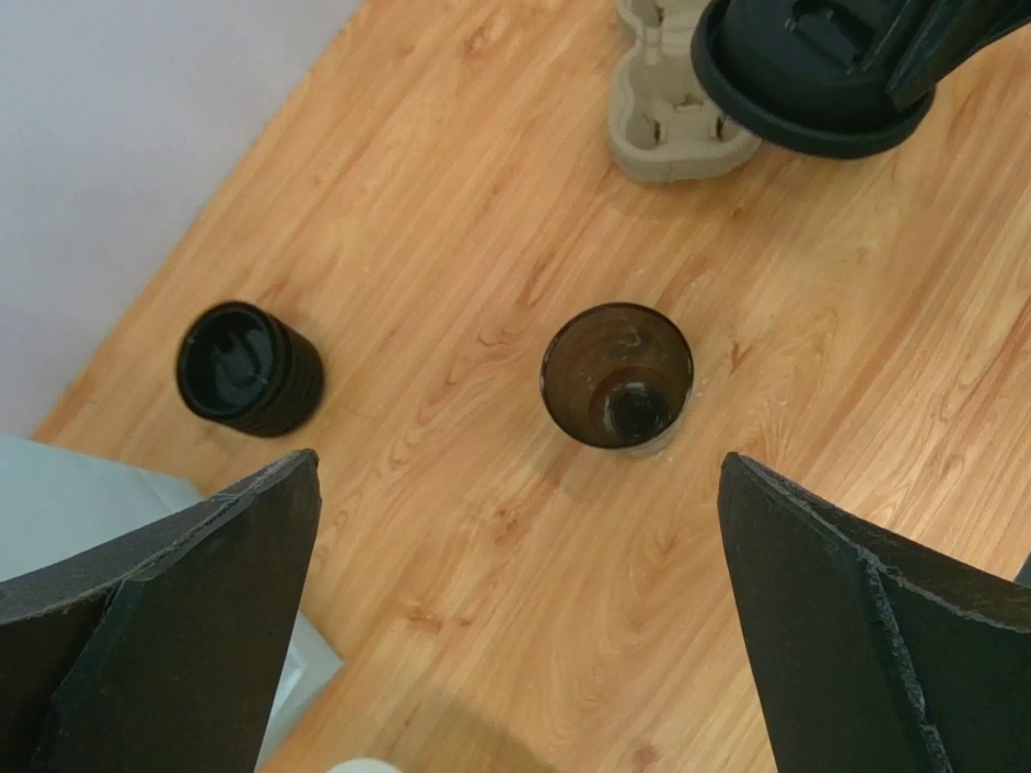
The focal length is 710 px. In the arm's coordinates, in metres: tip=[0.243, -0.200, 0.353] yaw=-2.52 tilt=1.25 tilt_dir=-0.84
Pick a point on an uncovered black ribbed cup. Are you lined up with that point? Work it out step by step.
Uncovered black ribbed cup: pixel (251, 377)
Spot straight below the gripper: (682, 594)
Offset right in the picture ≈ -0.296 m
Offset up in the picture ≈ 0.152 m
Picture right, in the arm's axes = (cos(yaw), sin(yaw)) = (cos(-2.52), sin(-2.52)) = (-0.813, -0.582)
Picture up, in the arm's axes = (-sin(yaw), cos(yaw)) = (0.582, -0.813)
Move = offset right · picture right + offset up · picture up = -0.296 · (-0.813, -0.582) + 0.152 · (0.582, -0.813) = (0.329, 0.049) m
New position = tip + move = (0.243, -0.200) + (0.329, 0.049) = (0.572, -0.151) m
Distance to move = √(0.329² + 0.049²) = 0.333 m
Lined up (within 0.02 m)? 0.333 ≥ 0.02, so no
